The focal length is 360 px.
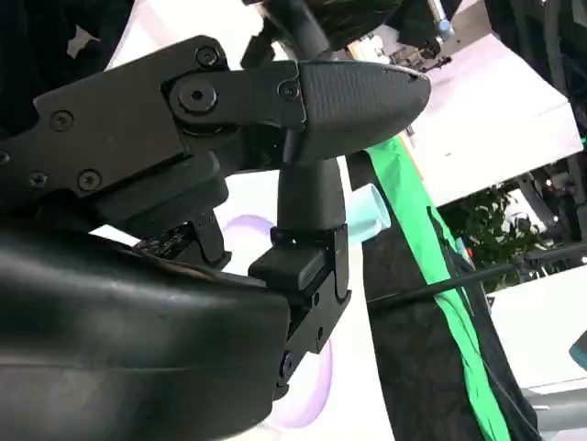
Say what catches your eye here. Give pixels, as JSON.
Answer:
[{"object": "teal mug", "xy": [371, 212]}]

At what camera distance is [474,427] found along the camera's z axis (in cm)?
68.8
